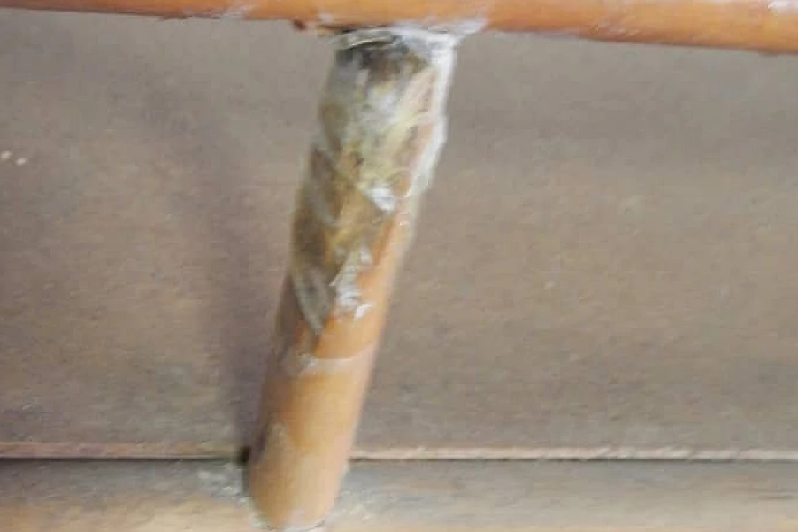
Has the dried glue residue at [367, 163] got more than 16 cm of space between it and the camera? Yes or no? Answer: Yes.
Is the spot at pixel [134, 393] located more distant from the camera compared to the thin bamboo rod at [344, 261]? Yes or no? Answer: Yes.
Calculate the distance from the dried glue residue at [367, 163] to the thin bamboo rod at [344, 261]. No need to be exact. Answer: Roughly 2 cm.
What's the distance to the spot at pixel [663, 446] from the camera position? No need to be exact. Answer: Roughly 42 cm.
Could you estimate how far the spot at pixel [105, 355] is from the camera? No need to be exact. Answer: Roughly 41 cm.
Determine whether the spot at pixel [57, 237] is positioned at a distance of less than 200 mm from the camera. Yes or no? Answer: No.
